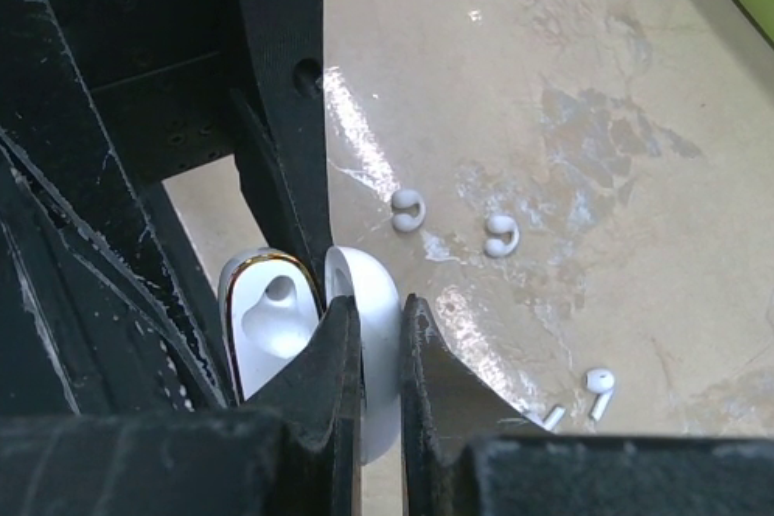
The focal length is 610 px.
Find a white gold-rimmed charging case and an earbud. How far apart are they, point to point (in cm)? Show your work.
White gold-rimmed charging case: pixel (268, 294), depth ≈ 15.0 cm
Earbud: pixel (599, 380), depth ≈ 37.6 cm
Offset across the image ≈ 17.6 cm
Depth offset = 37.6 - 15.0 = 22.6 cm
Straight-line distance = √(offset across the image² + depth offset²) = √(17.6² + 22.6²) = 28.6 cm
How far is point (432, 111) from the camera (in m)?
0.42
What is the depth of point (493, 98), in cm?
42.7
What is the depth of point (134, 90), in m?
0.15
